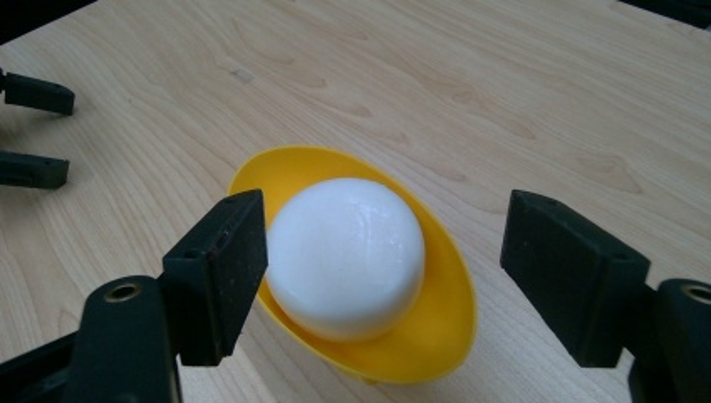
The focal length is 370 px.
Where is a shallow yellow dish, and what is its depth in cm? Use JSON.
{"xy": [421, 350], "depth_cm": 13.9}
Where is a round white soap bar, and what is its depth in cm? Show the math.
Pixel: (344, 235)
Opposite edges: (345, 178), (345, 340)
Size in pixels = 340 − 178 = 162 px
Physical size ≈ 6.5 cm
Depth = focal length × physical size ÷ size in pixels = 370 × 6.5 ÷ 162 = 14.8 cm
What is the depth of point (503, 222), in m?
0.21
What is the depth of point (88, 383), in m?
0.05
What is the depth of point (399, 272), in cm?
13.3
